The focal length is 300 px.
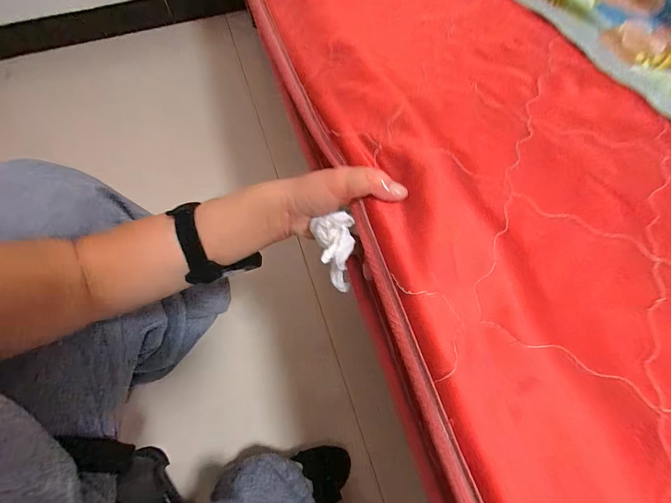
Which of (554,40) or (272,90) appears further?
(272,90)

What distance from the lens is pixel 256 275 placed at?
0.695m

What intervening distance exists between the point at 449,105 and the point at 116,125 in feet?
5.488

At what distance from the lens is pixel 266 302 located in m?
0.704

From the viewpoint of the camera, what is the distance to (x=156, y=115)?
1.425 metres

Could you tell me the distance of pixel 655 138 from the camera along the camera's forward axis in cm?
26.4

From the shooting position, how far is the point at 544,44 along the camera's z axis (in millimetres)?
326

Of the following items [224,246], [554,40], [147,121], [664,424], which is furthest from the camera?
[147,121]

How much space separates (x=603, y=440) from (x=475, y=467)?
0.223ft

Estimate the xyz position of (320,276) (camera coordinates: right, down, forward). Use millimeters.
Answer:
(-36, 58, 700)

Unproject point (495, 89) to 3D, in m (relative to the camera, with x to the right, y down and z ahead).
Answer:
(0.156, -0.158, 0.294)

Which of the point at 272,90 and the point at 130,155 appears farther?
the point at 130,155

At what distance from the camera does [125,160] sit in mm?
1522

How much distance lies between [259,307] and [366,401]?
1.037ft

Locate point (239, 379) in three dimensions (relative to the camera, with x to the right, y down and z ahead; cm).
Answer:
(-21.1, 28.2, 66.7)

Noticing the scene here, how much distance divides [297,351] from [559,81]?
64.3 cm

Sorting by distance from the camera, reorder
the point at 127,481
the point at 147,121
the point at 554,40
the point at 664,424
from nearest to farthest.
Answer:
the point at 664,424
the point at 554,40
the point at 127,481
the point at 147,121

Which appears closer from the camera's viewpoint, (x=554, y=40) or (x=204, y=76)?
(x=554, y=40)

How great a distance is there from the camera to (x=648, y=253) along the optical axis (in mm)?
215

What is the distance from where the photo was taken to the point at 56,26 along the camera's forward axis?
3.165 feet

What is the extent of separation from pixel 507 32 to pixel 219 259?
0.389m

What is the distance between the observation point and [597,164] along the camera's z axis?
0.832 ft

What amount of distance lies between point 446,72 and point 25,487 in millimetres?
467
